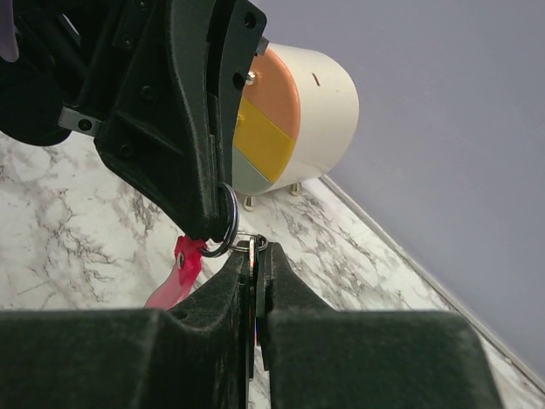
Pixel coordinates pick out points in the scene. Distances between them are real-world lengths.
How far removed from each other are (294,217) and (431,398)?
0.620 metres

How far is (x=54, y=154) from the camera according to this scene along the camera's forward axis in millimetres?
540

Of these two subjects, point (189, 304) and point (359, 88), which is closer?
point (189, 304)

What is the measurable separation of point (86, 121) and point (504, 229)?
64.2 centimetres

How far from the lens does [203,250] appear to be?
14.1 cm

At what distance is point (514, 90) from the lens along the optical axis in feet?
1.726

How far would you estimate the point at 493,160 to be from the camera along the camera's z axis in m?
0.567

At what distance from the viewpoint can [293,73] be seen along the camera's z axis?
1.565 ft

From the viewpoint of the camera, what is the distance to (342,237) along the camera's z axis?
658 mm

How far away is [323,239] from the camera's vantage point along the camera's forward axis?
63.2 centimetres

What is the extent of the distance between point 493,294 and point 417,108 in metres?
0.364

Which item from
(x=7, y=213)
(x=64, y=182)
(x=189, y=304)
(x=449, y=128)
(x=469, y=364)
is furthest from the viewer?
(x=449, y=128)

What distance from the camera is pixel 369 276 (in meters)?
0.603

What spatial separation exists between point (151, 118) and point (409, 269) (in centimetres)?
61.5

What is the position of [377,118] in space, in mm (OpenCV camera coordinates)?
(214, -175, 696)

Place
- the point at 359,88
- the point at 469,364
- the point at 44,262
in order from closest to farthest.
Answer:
the point at 469,364
the point at 44,262
the point at 359,88

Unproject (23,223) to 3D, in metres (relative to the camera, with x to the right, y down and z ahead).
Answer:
(-0.318, 0.024, 0.435)

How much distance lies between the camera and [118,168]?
0.529 ft

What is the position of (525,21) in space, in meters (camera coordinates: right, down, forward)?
(0.372, -0.269, 0.500)

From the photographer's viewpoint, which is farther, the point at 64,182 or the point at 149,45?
the point at 64,182

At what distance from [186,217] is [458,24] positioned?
621 millimetres

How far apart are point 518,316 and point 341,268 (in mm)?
323

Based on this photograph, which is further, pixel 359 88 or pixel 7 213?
pixel 359 88
